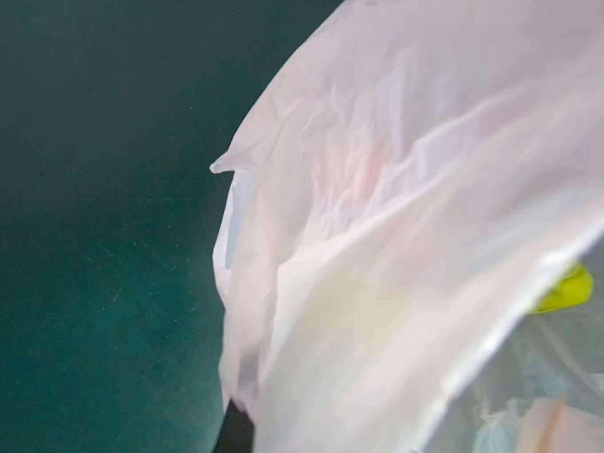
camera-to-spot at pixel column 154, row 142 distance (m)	0.213
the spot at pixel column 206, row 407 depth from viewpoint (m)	0.212
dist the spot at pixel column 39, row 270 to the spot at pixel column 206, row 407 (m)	0.145
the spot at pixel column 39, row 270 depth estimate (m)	0.179
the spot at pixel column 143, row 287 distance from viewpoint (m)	0.202
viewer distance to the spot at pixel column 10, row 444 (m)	0.167
